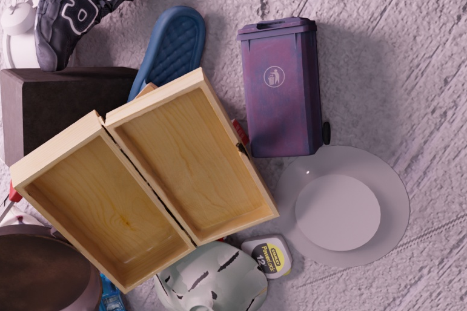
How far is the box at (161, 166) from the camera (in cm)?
69.2
